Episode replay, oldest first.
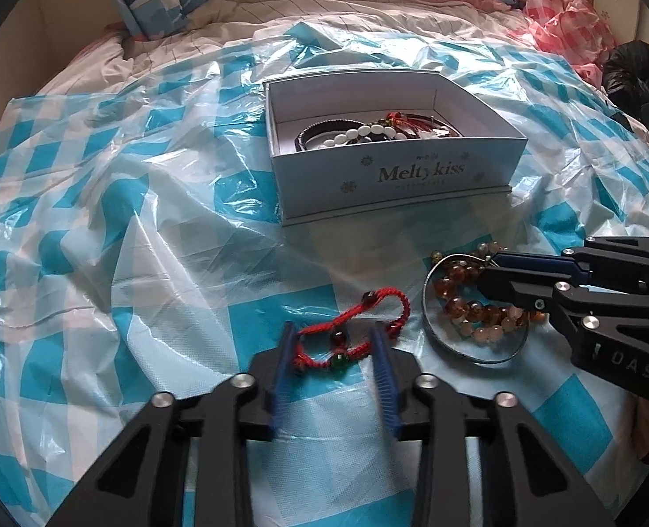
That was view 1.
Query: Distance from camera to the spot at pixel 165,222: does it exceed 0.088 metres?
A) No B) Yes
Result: B
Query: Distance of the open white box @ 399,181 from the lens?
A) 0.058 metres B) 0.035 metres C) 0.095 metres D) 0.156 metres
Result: D
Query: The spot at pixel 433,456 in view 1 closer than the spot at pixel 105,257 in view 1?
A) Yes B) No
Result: A
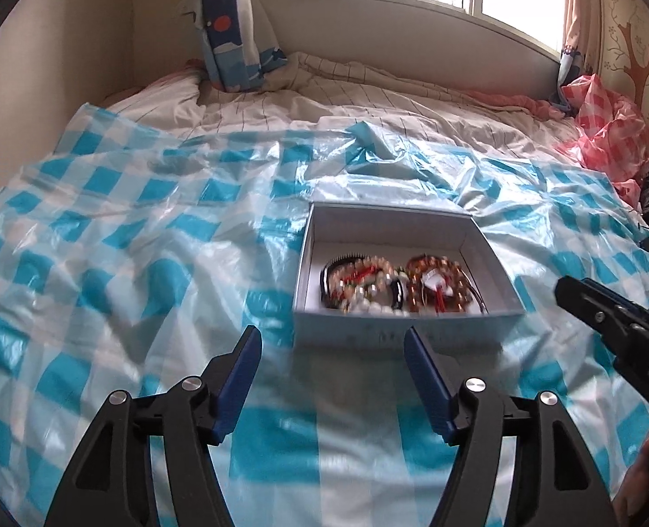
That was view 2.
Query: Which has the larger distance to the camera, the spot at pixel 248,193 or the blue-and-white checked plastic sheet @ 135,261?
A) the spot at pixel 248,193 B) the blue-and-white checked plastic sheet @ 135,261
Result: A
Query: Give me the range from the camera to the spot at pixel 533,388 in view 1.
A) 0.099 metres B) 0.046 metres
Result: A
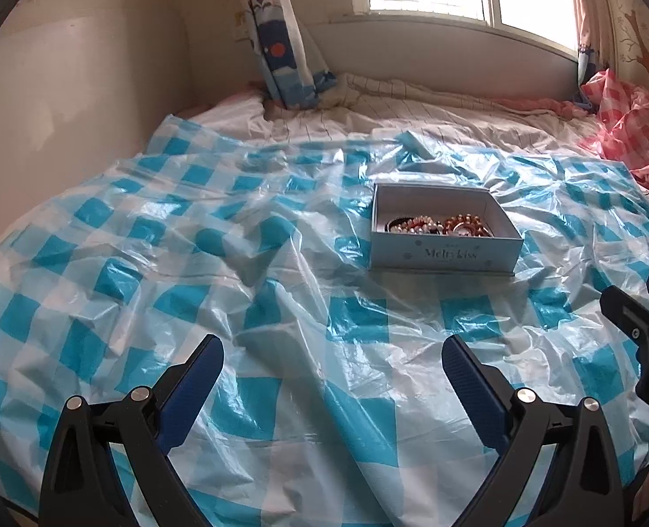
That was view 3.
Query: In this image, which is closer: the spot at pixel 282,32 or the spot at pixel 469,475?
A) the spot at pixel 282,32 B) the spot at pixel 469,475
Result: B
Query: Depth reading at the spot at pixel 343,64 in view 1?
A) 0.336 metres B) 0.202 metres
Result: A
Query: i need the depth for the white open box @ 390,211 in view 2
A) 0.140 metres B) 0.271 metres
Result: B
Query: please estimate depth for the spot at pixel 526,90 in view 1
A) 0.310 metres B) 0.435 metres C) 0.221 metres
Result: C
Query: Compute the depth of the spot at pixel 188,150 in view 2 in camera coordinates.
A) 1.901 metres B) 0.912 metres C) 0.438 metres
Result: C
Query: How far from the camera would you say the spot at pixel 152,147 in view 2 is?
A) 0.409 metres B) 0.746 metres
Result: A
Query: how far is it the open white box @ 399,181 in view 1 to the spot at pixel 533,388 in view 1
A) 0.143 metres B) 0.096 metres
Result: A
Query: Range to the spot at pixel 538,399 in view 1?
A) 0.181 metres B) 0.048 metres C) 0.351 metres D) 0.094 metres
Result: D
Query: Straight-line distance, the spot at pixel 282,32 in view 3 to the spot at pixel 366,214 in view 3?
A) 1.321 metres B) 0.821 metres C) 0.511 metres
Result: B
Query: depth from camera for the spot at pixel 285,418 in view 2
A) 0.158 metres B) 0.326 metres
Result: A
